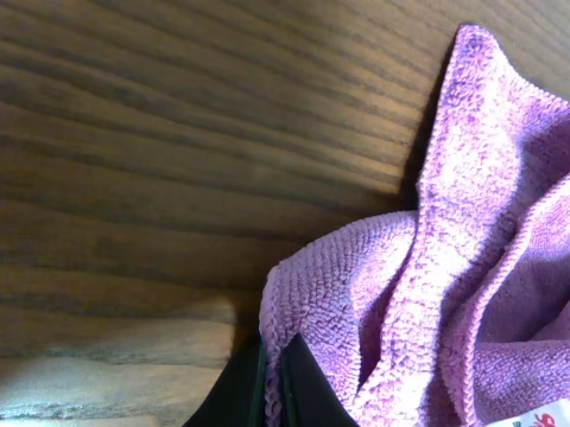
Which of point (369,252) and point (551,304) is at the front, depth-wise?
Looks like point (369,252).
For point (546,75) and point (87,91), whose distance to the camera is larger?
Point (546,75) lies farther out.
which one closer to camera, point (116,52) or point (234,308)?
Point (116,52) is the nearer one.
